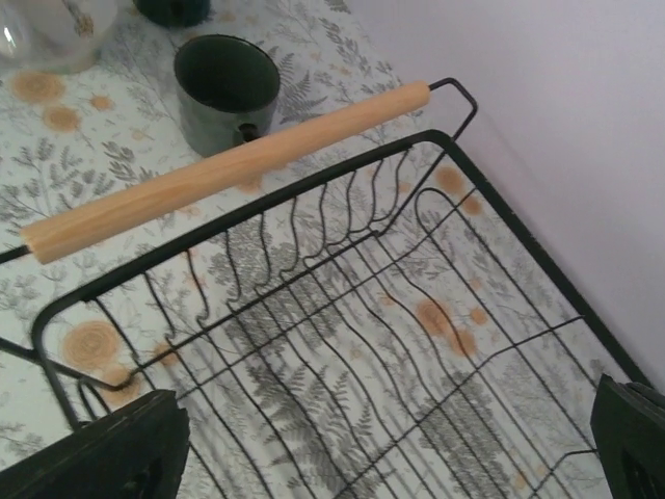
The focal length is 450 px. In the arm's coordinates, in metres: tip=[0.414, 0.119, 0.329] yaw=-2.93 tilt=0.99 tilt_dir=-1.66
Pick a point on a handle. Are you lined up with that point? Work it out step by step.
Handle: pixel (56, 236)
Where the gripper would land if lowered vertically: (242, 463)
Offset right in the picture ≈ -0.112 m
Offset up in the picture ≈ 0.080 m
Picture right, in the arm's axes = (cos(yaw), sin(yaw)) = (cos(-2.93), sin(-2.93)) = (-0.978, -0.210)
Picture up, in the arm's axes = (-sin(yaw), cos(yaw)) = (0.210, -0.978)
Move = offset right · picture right + offset up · picture up = -0.112 · (-0.978, -0.210) + 0.080 · (0.210, -0.978) = (0.126, -0.055) m
Goal = tip + move = (0.414, 0.119) + (0.126, -0.055) = (0.540, 0.064) m
Distance to move = √(0.126² + (-0.055)²) = 0.137 m
Lined up (within 0.02 m)? 0.137 ≥ 0.02, so no
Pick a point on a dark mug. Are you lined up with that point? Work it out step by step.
Dark mug: pixel (224, 70)
Where the gripper would land if lowered vertically: (242, 463)
Offset right in the picture ≈ -0.079 m
Offset up in the picture ≈ 0.347 m
Picture right, in the arm's axes = (cos(yaw), sin(yaw)) = (cos(-2.93), sin(-2.93)) = (-0.978, -0.210)
Picture up, in the arm's axes = (-sin(yaw), cos(yaw)) = (0.210, -0.978)
Move = offset right · picture right + offset up · picture up = -0.079 · (-0.978, -0.210) + 0.347 · (0.210, -0.978) = (0.150, -0.323) m
Goal = tip + move = (0.414, 0.119) + (0.150, -0.323) = (0.564, -0.204) m
Distance to move = √(0.150² + (-0.323)²) = 0.356 m
Lined up (within 0.02 m)? 0.356 ≥ 0.02, so no
